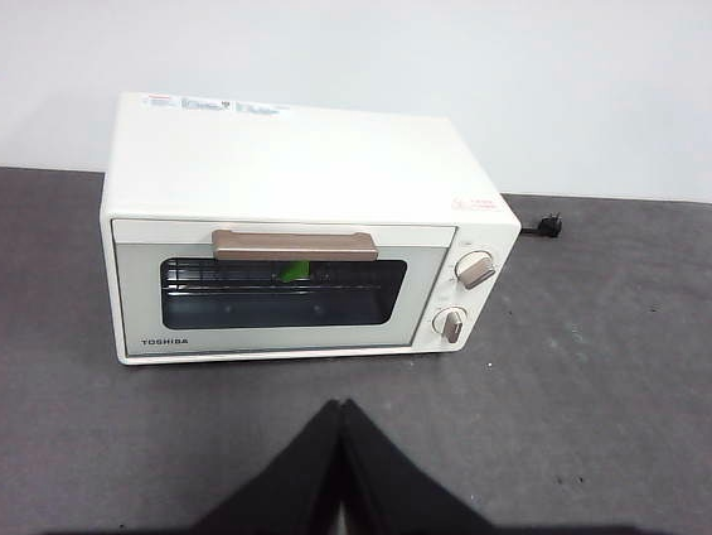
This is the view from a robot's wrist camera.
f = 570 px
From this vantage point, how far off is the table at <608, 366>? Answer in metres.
0.710
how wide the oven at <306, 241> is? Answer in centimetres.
35.5
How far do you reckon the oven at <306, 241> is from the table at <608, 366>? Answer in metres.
0.452
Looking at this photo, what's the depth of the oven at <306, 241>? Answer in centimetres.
46.5
